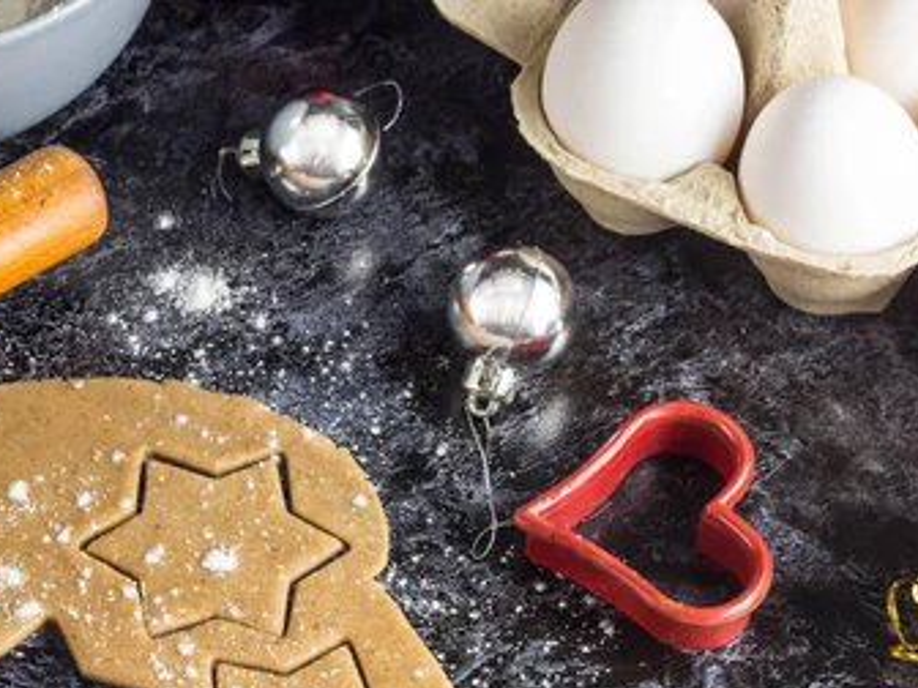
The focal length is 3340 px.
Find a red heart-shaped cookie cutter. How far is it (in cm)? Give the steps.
Position in the image: (711, 539)
Opposite edges: (591, 460), (752, 612)
Size in pixels = √((752 - 591)² + (612 - 460)²) = 221 px
Actual size ≈ 5.2 cm
Depth = focal length · actual size / size in pixels = 3340 · 5.2 / 221 = 78.6 cm
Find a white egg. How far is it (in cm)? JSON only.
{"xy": [837, 167], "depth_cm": 78.6}
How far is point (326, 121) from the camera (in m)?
0.82
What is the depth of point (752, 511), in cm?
80.3
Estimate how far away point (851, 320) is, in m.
0.83
